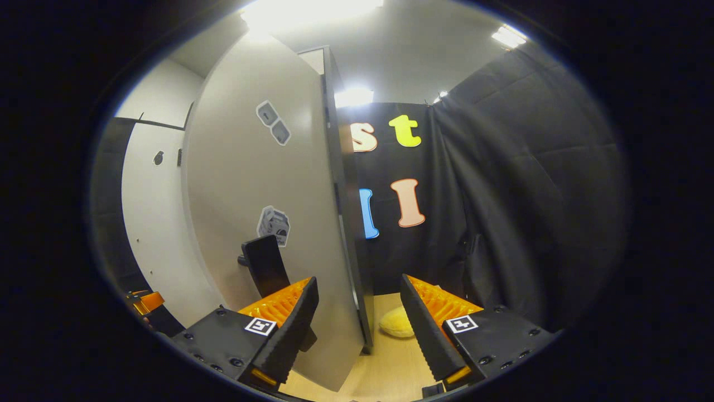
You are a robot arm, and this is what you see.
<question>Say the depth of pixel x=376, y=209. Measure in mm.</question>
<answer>approximately 968 mm</answer>
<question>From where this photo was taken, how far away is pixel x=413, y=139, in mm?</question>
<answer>approximately 1056 mm</answer>
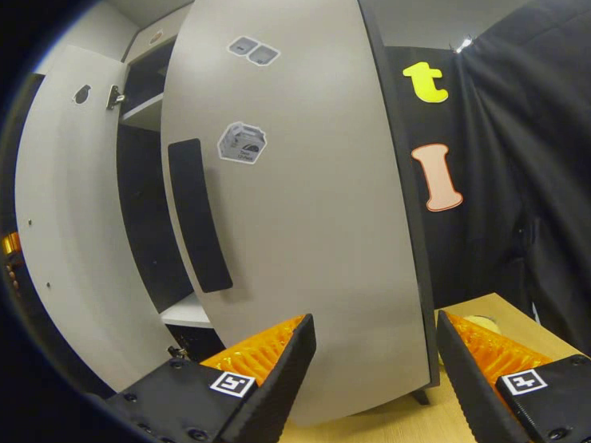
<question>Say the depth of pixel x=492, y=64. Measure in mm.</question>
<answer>approximately 659 mm</answer>
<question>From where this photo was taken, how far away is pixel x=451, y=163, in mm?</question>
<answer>approximately 871 mm</answer>
